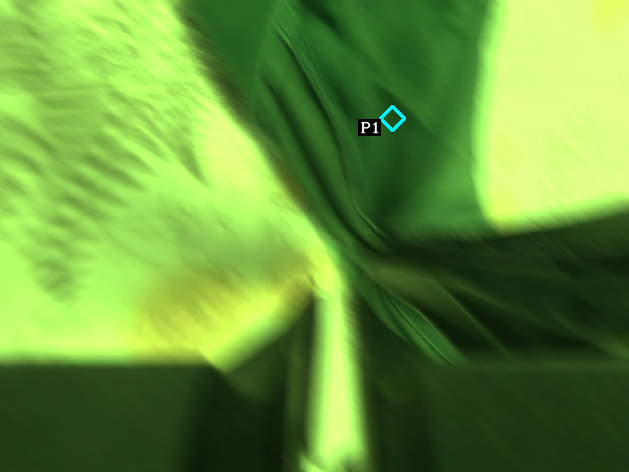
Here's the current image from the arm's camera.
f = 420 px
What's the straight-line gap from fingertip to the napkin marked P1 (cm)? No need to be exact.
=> 6cm
